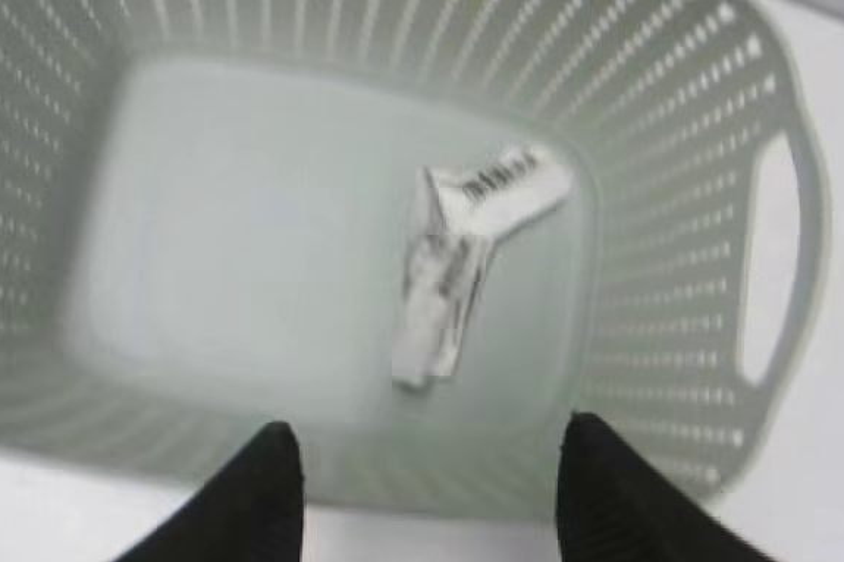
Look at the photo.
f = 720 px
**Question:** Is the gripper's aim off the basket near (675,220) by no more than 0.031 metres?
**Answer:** no

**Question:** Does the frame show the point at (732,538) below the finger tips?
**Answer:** Yes.

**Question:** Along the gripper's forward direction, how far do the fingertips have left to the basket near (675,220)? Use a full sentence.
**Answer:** Depth-wise, along the approach, the basket near (675,220) lies in front of the fingers by 0.107 metres.

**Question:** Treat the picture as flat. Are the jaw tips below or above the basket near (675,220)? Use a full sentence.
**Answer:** The jaw tips appear below the basket near (675,220) in the picture.

